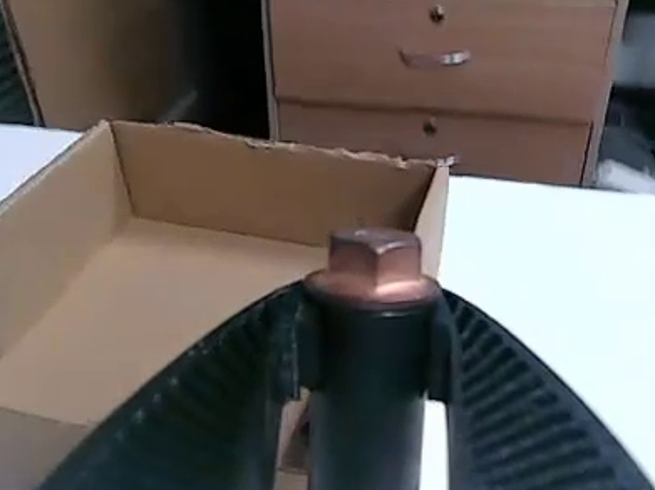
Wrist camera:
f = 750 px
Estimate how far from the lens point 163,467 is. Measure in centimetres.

9.1 centimetres

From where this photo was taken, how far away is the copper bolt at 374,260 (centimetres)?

11.8 centimetres

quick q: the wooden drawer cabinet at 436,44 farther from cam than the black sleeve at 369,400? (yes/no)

yes

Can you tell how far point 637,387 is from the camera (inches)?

10.8 inches

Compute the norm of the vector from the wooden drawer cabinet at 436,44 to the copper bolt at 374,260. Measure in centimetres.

99.8 centimetres

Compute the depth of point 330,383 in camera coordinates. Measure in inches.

4.9 inches

